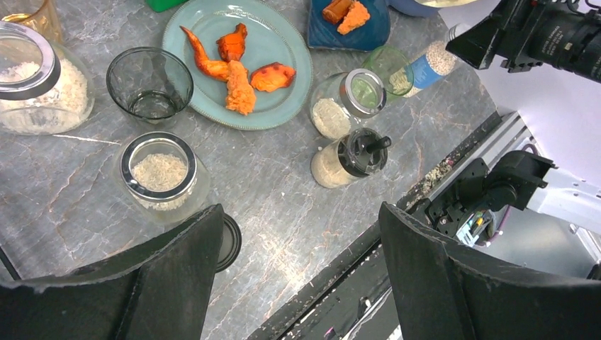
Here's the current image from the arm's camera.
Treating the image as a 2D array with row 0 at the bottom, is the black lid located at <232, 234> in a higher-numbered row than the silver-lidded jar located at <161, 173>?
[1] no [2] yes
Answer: 1
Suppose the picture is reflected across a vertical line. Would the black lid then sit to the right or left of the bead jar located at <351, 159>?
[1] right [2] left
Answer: 1
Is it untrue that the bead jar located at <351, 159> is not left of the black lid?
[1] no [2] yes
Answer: 1
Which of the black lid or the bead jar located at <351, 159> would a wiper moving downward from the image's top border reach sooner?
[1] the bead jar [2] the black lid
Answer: 1
